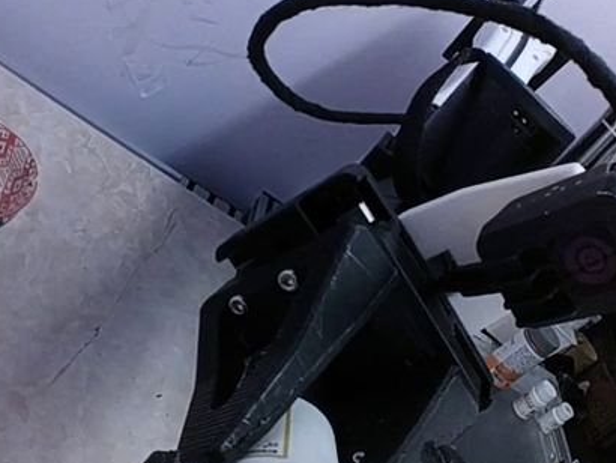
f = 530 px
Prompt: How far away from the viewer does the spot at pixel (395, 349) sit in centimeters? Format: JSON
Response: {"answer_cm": 16.5}

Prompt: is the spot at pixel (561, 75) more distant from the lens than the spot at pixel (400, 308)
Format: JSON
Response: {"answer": true}

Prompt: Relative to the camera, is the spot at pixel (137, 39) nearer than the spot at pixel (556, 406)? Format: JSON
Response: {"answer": true}

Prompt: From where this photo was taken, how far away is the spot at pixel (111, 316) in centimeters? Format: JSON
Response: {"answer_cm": 40.9}

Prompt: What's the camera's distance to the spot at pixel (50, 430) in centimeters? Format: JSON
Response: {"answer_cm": 30.8}

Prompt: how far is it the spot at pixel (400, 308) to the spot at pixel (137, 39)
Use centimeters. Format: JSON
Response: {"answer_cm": 54.9}

